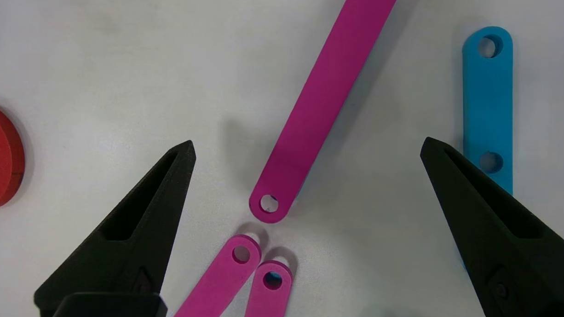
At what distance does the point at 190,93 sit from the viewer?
16.1cm

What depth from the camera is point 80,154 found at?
0.175m

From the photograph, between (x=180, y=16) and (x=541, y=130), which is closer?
(x=541, y=130)

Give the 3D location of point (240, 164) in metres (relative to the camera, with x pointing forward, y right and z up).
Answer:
(0.160, -0.022, -0.003)

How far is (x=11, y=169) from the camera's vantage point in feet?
0.571

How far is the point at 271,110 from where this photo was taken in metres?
0.155

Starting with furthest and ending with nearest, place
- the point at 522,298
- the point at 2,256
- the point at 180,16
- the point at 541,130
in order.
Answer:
1. the point at 2,256
2. the point at 180,16
3. the point at 541,130
4. the point at 522,298

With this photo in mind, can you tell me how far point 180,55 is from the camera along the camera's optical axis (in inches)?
6.34

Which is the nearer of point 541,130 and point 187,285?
point 541,130

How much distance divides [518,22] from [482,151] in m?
0.062

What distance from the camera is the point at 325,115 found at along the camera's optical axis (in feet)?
0.457

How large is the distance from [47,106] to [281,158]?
0.144m

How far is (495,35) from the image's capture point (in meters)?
0.128

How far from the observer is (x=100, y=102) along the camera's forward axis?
0.558ft

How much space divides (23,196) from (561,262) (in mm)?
251

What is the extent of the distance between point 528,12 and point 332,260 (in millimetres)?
149

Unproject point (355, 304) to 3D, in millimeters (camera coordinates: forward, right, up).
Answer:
(155, 39, -76)

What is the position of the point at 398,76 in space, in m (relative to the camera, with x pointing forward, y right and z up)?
(0.145, 0.056, 0.040)

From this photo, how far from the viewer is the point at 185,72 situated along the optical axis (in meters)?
0.161

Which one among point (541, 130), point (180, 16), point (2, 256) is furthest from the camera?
point (2, 256)

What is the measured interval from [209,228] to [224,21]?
0.111 m

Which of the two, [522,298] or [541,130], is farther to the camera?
[541,130]

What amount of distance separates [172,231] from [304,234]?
0.074 m
